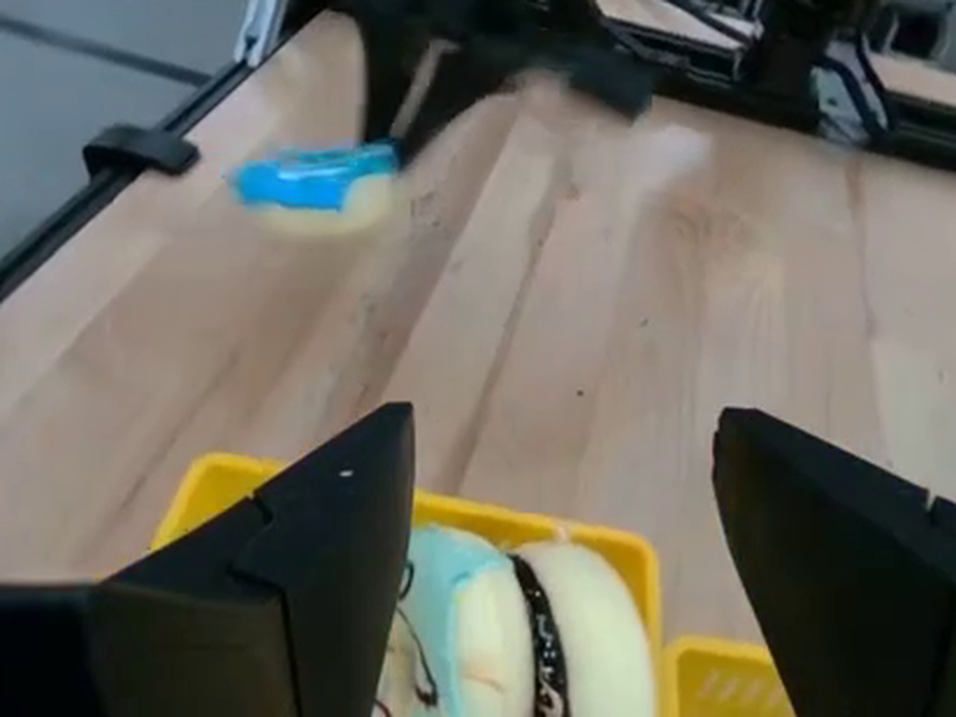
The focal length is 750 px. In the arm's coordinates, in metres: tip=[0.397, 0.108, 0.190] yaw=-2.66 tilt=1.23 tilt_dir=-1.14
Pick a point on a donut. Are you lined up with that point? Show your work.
Donut: pixel (312, 184)
Spot straight below the gripper: below the picture
Gap right in the picture ≈ -0.079 m
Gap up in the picture ≈ 0.232 m
Picture right, in the arm's axes = (cos(yaw), sin(yaw)) = (cos(-2.66), sin(-2.66)) = (-0.886, -0.463)
Picture up, in the arm's axes = (-sin(yaw), cos(yaw)) = (0.463, -0.886)
Move = gap right · picture right + gap up · picture up = -0.079 · (-0.886, -0.463) + 0.232 · (0.463, -0.886) = (0.177, -0.169) m
Target = tip + move = (0.397, 0.108) + (0.177, -0.169) = (0.574, -0.061) m
Distance to move = √(0.177² + (-0.169)²) = 0.245 m
Lined up (within 0.02 m)? 0.245 ≥ 0.02, so no
